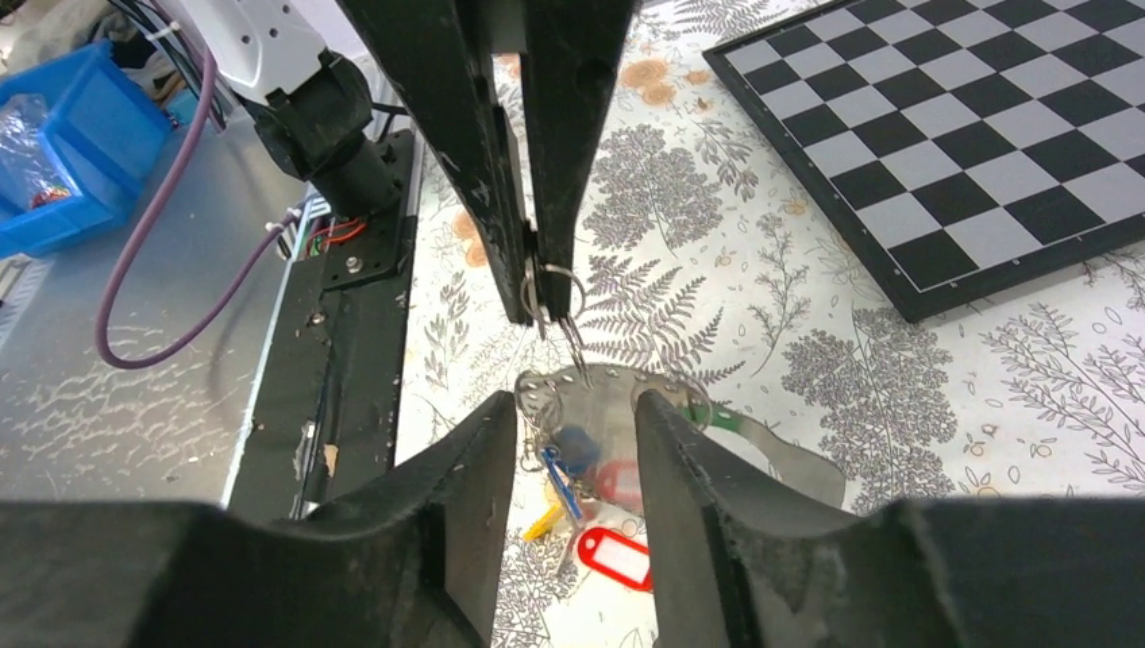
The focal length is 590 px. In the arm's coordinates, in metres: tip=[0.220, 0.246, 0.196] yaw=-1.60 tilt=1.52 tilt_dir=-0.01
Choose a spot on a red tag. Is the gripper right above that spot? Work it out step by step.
Red tag: pixel (609, 552)
Spot straight below the gripper: (678, 581)
Error right in the image ≈ -0.034 m
Error up in the image ≈ 0.016 m
Image right, in the arm's axes = (cos(yaw), sin(yaw)) = (cos(-1.60), sin(-1.60)) = (-0.029, -1.000)
Image up, in the arm's axes = (-sin(yaw), cos(yaw)) = (1.000, -0.029)
Move = error right × image right + error up × image up = -0.034 × (-0.029, -1.000) + 0.016 × (1.000, -0.029) = (0.017, 0.034) m
Goal = tip + move = (0.220, 0.246) + (0.017, 0.034) = (0.237, 0.280) m
Length of the move = √(0.017² + 0.034²) = 0.038 m
Lined up (within 0.02 m)? 0.038 ≥ 0.02, so no
